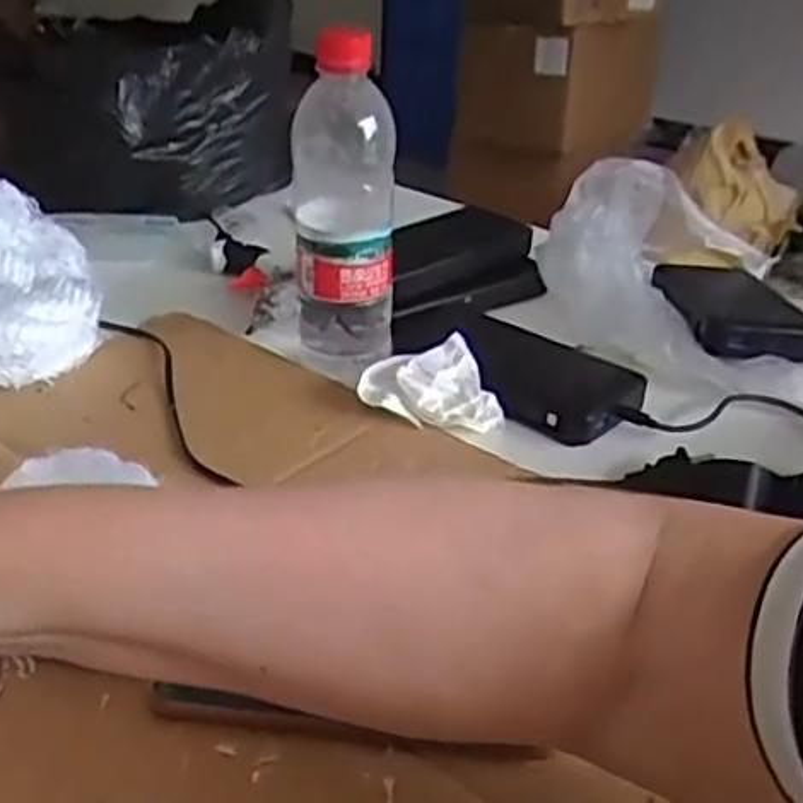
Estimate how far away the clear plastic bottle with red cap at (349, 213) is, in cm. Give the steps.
Endpoints: (343, 25), (343, 357)
Physical size ≈ 20.9 cm
Apparent size = 357 − 25 = 332 px
Focal length ≈ 970 px
Depth = focal length × physical size / apparent size = 970 × 20.9 / 332 = 61.1 cm
